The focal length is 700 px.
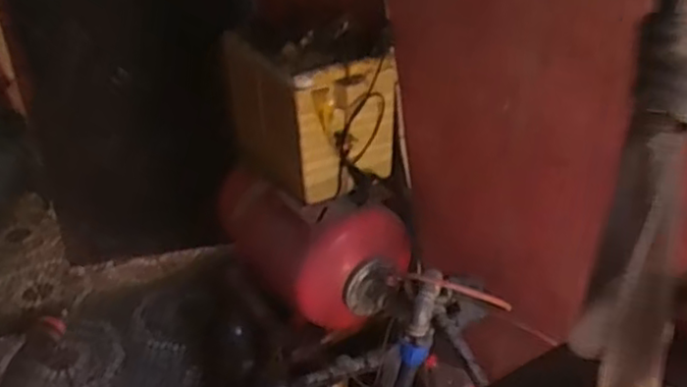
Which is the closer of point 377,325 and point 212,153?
point 377,325

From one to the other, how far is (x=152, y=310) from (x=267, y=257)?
0.843 m

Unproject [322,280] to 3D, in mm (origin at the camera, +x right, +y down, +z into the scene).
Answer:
(-48, 199, 1589)

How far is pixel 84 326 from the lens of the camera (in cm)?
215.8

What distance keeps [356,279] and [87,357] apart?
3.384ft

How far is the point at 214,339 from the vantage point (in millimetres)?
2049

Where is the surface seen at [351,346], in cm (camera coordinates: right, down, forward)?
(2.0, 37.2, 169.5)

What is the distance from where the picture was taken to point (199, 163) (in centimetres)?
247.6

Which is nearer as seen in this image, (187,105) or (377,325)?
(377,325)

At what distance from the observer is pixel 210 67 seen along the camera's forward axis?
7.427 feet

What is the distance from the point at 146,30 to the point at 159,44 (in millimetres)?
55

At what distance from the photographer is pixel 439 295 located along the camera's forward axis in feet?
4.512

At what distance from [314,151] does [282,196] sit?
222 millimetres

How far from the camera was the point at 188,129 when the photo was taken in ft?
7.788

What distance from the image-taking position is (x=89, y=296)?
243.4 centimetres

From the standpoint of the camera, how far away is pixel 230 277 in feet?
6.699

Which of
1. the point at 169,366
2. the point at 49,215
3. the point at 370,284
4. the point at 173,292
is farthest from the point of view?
the point at 49,215

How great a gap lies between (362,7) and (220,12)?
2.101ft

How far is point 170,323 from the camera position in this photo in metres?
2.223

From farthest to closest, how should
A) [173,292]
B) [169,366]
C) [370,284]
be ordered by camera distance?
[173,292]
[169,366]
[370,284]

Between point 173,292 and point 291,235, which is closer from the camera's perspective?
point 291,235

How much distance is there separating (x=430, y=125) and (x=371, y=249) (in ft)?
1.039

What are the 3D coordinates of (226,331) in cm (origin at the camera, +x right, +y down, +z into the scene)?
(-33.7, 39.7, 200.0)
